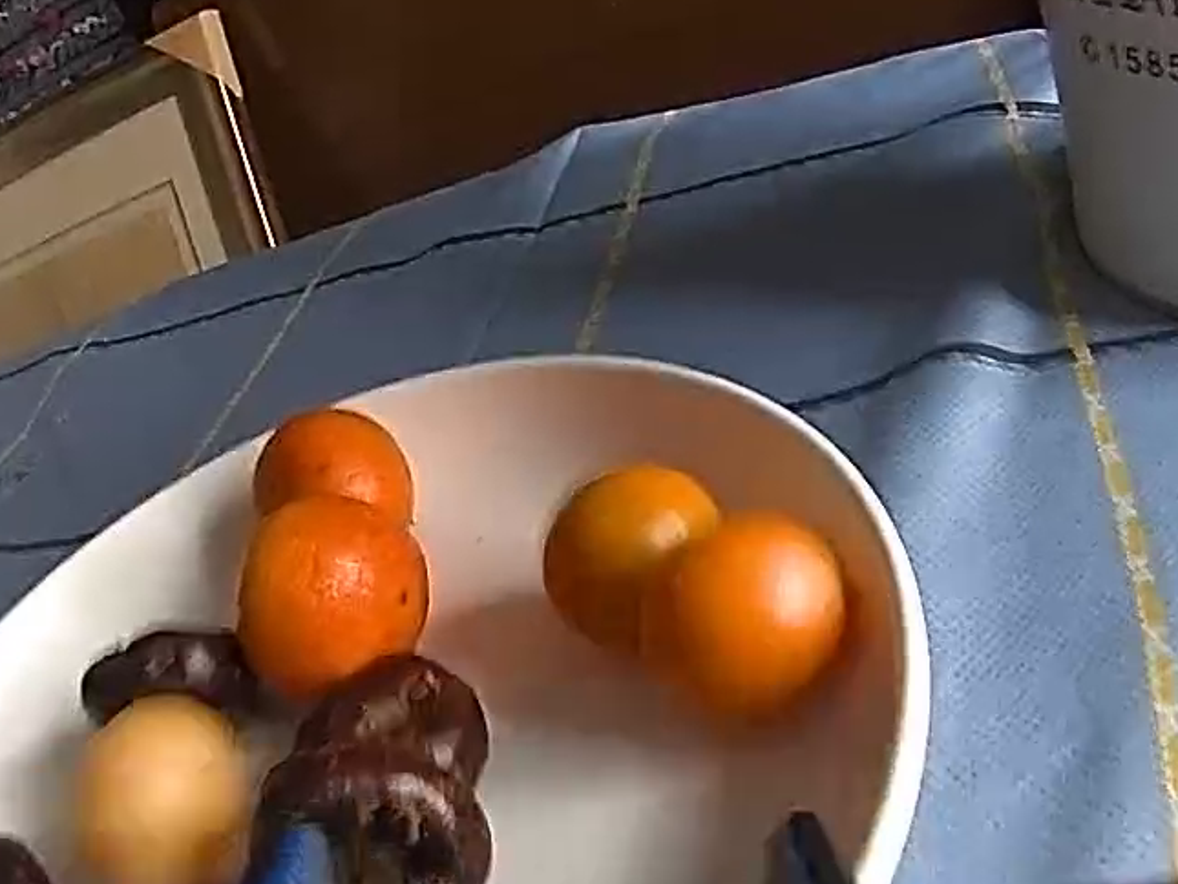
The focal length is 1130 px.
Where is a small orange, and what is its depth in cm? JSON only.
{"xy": [749, 601], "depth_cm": 19.4}
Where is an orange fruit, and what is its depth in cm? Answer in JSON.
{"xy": [629, 519], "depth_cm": 22.4}
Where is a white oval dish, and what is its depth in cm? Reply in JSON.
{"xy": [629, 808], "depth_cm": 21.1}
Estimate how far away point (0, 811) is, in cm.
27.1
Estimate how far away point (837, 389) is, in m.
0.299
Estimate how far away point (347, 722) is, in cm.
22.1
